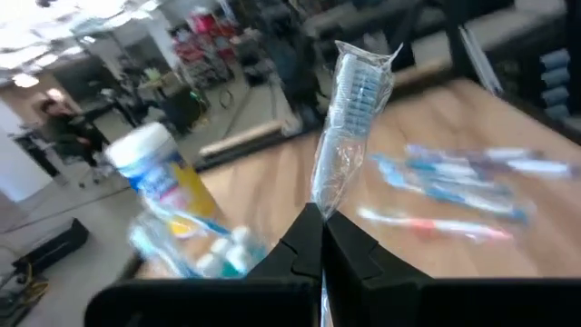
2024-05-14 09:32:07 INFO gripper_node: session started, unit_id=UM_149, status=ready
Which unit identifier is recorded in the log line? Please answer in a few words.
UM_149

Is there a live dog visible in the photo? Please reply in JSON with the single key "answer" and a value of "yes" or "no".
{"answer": "no"}

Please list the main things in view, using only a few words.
Wrapped toothbrushes, white-lidded container, table, black gripper, seated person

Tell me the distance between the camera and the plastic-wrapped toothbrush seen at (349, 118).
11.1 cm

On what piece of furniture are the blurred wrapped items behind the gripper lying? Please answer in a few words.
On a wooden table

